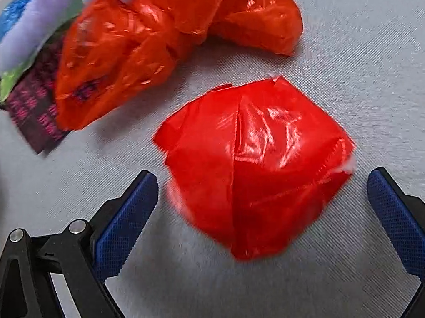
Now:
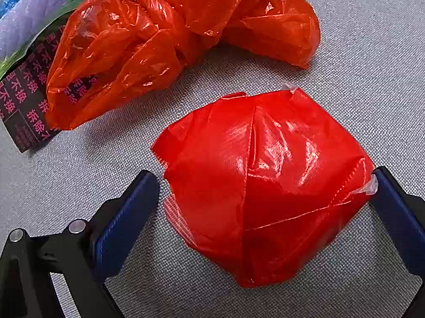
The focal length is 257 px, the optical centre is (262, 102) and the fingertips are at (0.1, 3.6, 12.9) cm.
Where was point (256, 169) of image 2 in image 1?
[242, 153]
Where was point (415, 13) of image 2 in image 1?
out of view
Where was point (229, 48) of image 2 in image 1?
[218, 41]
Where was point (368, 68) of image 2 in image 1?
[353, 51]
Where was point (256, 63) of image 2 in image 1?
[244, 53]
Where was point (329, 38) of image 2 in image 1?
[314, 25]
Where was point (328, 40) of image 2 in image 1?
[313, 26]
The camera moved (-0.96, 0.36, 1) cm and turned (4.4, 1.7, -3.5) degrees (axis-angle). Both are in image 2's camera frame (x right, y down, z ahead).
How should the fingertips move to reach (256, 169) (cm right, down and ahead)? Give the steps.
In image 1: (242, 153)
Lens distortion: small
With the camera's turn undone = (242, 153) rotated by (-4.4, -1.7, 3.5) degrees = (230, 172)
Parallax in x = 230 - 256 = -26 px
Pixels from centre = 230 - 262 = -32 px
Depth = (focal length * move right - pixels from centre * move ahead) / parallax = (257 * (-0.96) - (-32) * 1) / (-26) = (-246.72 - (-32)) / (-26) = -214.72 / (-26) = 8.3 cm
Right of the camera = (x - centre x) * depth / focal length = (256 - 262) * 8.3 / 257 = -0.2 cm
Down from the camera = (y - centre y) * depth / focal length = (169 - 102) * 8.3 / 257 = 2.2 cm
Offset = (right, down, depth) - fingertips = (-0.2, 2.2, 8.3) - (0.1, 3.6, 12.9) = (-0.3, -1.4, -4.6) cm
Between the fingers? no
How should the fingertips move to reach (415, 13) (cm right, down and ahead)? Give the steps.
In image 1: out of view, so can't triangulate
Estimated depth: about 15.7 cm
Right of the camera: about 11.4 cm
Down from the camera: about -6.7 cm
Offset = (right, down, depth) - fingertips = (11.4, -6.7, 15.7) - (0.1, 3.6, 12.9) = (11.3, -10.3, 2.8) cm
Between the fingers? no
